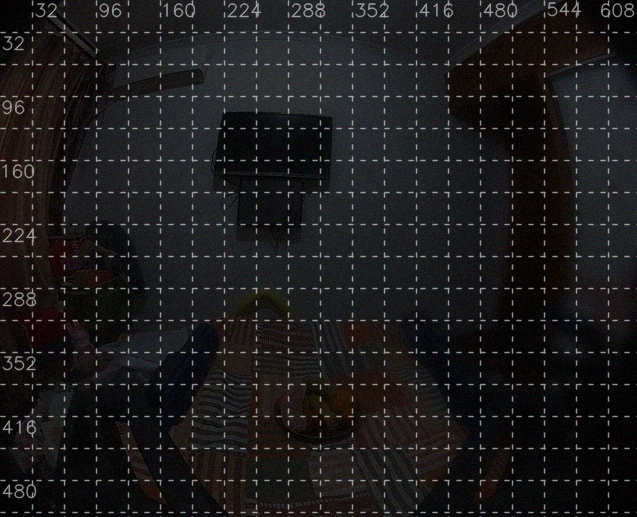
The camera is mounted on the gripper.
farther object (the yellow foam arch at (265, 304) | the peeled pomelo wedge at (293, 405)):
yellow foam arch
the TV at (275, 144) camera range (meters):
1.38
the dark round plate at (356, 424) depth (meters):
0.40
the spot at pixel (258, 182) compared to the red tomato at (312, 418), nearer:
red tomato at (312, 418)
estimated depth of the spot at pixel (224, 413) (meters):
0.42
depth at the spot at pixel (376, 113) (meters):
1.54
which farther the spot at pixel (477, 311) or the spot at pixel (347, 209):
spot at pixel (477, 311)
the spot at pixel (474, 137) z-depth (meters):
1.70
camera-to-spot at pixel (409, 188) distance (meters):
1.64
